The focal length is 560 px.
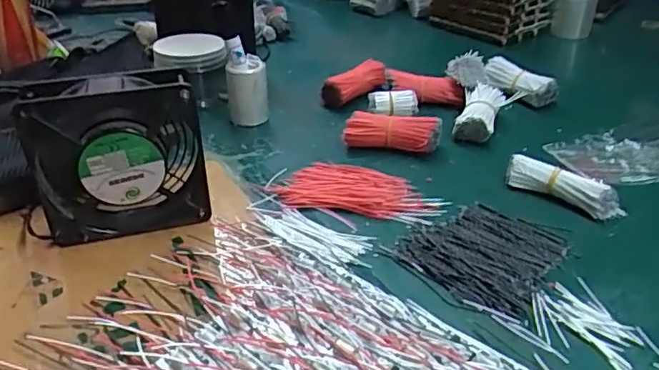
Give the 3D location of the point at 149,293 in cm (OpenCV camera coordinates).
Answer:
(-12.5, 7.5, 39.0)

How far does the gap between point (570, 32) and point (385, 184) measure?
49.5cm

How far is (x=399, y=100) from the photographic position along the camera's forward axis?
0.602m

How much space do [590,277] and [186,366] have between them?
0.284 m

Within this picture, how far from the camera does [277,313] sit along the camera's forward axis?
0.362 metres

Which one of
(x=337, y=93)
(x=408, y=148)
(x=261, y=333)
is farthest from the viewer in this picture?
(x=337, y=93)

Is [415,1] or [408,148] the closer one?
[408,148]

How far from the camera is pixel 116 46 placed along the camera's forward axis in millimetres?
593

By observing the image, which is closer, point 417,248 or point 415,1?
point 417,248

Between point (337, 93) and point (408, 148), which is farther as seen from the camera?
point (337, 93)

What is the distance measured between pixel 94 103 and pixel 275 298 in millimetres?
200

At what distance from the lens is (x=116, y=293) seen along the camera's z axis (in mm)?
389

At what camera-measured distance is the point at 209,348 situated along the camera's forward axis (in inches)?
13.31

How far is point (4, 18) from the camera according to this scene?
0.574 metres

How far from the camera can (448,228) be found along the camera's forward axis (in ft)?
1.472

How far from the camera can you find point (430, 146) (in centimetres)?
55.1

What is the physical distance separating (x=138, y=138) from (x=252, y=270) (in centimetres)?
12.7

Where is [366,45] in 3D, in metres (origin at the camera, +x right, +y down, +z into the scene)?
(0.065, -0.248, 1.000)

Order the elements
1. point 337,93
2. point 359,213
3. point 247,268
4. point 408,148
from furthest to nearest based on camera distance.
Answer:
point 337,93
point 408,148
point 359,213
point 247,268

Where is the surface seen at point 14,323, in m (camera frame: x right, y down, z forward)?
(-0.205, 0.090, 0.367)

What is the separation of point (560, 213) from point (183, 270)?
12.03 inches

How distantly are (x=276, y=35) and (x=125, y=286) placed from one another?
0.559 meters

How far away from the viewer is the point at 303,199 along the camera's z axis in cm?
48.8
